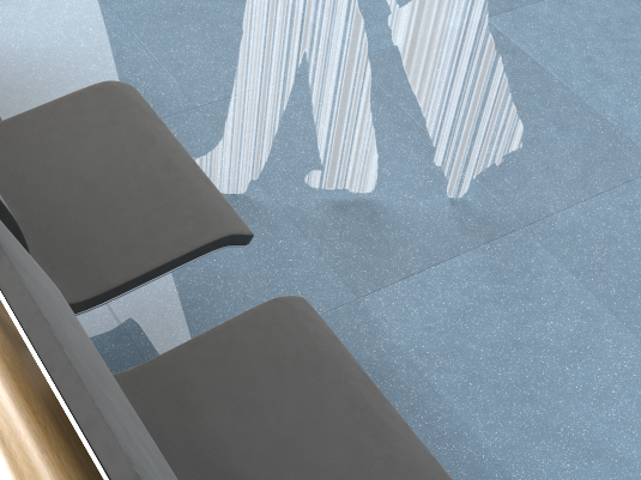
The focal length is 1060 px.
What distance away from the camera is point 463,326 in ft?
7.65

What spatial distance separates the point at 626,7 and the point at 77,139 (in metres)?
2.01

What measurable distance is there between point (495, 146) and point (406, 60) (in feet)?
1.15

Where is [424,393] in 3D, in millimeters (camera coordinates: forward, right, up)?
(2192, 214, -316)

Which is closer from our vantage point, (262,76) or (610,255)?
(262,76)

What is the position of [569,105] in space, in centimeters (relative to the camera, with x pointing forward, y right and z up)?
(294, 69, 37)

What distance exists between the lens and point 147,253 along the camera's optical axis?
1.83 m

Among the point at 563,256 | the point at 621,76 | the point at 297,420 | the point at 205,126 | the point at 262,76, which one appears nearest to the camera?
the point at 297,420

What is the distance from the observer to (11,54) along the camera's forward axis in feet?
9.24

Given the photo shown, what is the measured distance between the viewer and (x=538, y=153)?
2780mm

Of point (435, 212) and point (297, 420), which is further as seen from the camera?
point (435, 212)

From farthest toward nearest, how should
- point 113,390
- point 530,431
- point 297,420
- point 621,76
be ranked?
point 621,76 > point 530,431 > point 297,420 > point 113,390

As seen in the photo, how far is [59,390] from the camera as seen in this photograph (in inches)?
40.7

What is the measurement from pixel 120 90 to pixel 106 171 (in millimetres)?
237

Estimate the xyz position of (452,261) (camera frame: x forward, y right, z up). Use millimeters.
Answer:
(2467, 305, -50)

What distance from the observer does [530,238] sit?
2.55 metres

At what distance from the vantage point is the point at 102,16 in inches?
118

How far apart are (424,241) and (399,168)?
10.1 inches

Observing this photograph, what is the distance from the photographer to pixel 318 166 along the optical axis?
8.22ft

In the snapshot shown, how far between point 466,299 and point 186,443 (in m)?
0.97

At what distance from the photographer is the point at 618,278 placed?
2491 millimetres

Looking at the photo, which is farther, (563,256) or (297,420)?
(563,256)

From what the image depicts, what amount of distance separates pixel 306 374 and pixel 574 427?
29.7 inches
